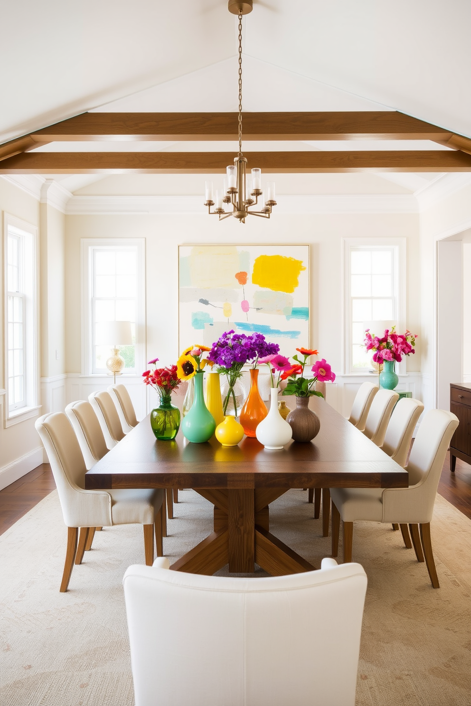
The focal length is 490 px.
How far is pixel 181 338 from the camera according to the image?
18.7 feet

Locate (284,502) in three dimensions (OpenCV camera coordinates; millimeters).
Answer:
(382, 1161, 3799)

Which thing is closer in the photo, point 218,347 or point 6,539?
point 218,347

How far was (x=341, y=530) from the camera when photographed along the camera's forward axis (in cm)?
321

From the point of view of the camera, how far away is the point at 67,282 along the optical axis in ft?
18.8

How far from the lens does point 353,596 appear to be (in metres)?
0.91

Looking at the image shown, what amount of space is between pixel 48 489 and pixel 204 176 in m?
3.78

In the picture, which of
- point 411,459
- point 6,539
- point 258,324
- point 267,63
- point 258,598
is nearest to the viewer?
point 258,598

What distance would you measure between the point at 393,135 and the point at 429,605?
328 centimetres

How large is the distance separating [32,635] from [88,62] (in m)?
3.33

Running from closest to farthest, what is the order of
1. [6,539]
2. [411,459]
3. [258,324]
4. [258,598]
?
[258,598] < [411,459] < [6,539] < [258,324]

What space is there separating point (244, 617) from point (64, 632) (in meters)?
1.60

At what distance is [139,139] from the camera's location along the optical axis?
151 inches

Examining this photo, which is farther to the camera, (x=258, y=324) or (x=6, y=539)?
(x=258, y=324)

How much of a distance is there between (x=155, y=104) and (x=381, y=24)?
2.15m

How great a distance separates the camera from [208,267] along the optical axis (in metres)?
5.68

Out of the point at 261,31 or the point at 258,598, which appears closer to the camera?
the point at 258,598

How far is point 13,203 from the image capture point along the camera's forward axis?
4.49m

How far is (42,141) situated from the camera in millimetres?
3918

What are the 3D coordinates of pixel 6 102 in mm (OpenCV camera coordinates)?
(-1538, -1685, 3281)

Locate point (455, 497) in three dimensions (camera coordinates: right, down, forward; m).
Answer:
(1.75, 1.15, 3.89)

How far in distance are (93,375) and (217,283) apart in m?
1.81

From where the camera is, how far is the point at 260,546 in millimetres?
2328
